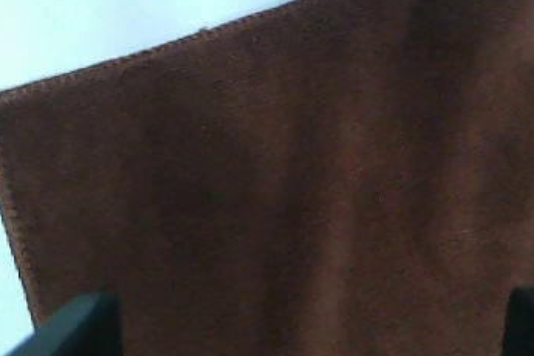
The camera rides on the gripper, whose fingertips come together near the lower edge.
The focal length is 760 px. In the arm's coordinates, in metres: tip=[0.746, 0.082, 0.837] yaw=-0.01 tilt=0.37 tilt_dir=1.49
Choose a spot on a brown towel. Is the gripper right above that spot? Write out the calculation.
Brown towel: pixel (314, 188)
Where the gripper would land: (292, 253)
Gap right in the picture ≈ 0.006 m
Gap up in the picture ≈ 0.019 m
Picture right, in the arm's axes = (cos(yaw), sin(yaw)) = (cos(-0.01), sin(-0.01)) = (1.000, -0.010)
Picture up, in the arm's axes = (-sin(yaw), cos(yaw)) = (0.010, 1.000)
Move = gap right × picture right + gap up × picture up = 0.006 × (1.000, -0.010) + 0.019 × (0.010, 1.000) = (0.006, 0.019) m
Target = tip + move = (0.746, 0.082) + (0.006, 0.019) = (0.752, 0.101) m
Distance to move = √(0.006² + 0.019²) = 0.01992 m
Lined up (within 0.02 m)? 0.01992 < 0.02, so yes
